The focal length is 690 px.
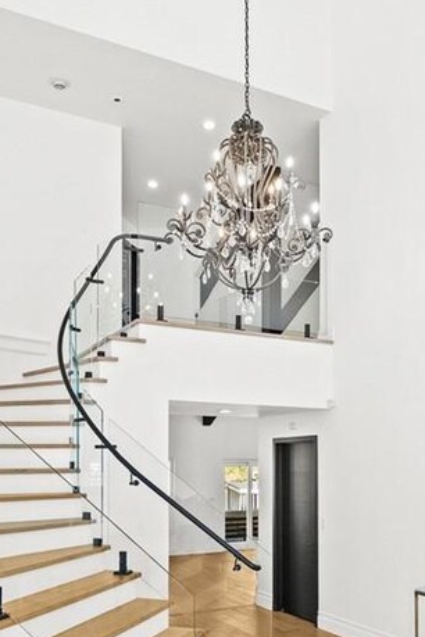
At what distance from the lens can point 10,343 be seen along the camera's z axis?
7937 millimetres

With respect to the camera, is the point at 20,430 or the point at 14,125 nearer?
the point at 20,430

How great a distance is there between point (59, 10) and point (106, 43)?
0.45m

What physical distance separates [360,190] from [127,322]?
2579 millimetres

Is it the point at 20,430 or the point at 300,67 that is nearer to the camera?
the point at 20,430

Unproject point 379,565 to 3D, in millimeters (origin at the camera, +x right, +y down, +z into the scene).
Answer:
(1543, 2267, 6016)

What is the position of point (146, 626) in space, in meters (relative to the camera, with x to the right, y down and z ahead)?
(-0.41, 1.87, 3.99)

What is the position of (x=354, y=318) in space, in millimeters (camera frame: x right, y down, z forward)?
(1393, 20, 6807)

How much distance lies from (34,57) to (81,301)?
7.39 ft

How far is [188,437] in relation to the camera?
11598 millimetres

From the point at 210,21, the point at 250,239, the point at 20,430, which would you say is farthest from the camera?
the point at 210,21

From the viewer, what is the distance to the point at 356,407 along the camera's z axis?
6612mm

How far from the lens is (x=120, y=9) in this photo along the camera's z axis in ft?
22.6

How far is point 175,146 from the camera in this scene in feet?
30.2

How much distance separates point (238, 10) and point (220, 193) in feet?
11.1

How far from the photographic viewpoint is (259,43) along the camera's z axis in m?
7.45

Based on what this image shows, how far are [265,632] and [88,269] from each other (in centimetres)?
479

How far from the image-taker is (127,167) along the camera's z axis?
9922mm

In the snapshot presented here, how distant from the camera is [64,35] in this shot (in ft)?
22.1

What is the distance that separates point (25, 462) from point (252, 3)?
17.1ft

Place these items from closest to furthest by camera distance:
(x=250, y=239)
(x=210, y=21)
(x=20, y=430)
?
(x=250, y=239) < (x=20, y=430) < (x=210, y=21)

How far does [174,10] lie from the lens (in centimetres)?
715

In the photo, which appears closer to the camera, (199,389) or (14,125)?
(199,389)
